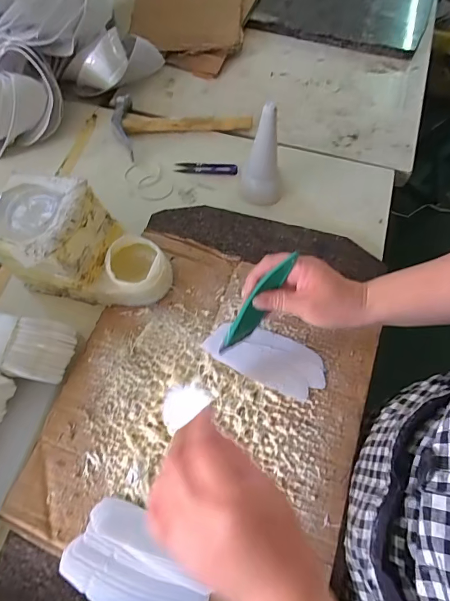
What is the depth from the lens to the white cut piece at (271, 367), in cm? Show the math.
Edge pixels: (212, 332), (325, 387)
Real size parallel to the image plane: about 15.2 cm
Apparent size = sqrt((325 - 212)^2 + (387 - 332)^2) = 126 px
Focal length: about 390 px
Depth = focal length * real size / apparent size = 390 * 15.2 / 126 = 47.0 cm
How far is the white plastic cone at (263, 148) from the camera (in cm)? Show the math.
Edge pixels: (265, 104), (264, 206)
Real size parallel to the image plane: about 14.1 cm
Apparent size = sqrt((265 - 264)^2 + (206 - 104)^2) = 102 px
Depth = focal length * real size / apparent size = 390 * 14.1 / 102 = 53.9 cm
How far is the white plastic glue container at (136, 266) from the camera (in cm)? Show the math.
Edge pixels: (90, 287), (171, 287)
Real size parallel to the image plane: about 10.3 cm
Apparent size = 171 - 90 = 81 px
Depth = focal length * real size / apparent size = 390 * 10.3 / 81 = 49.6 cm
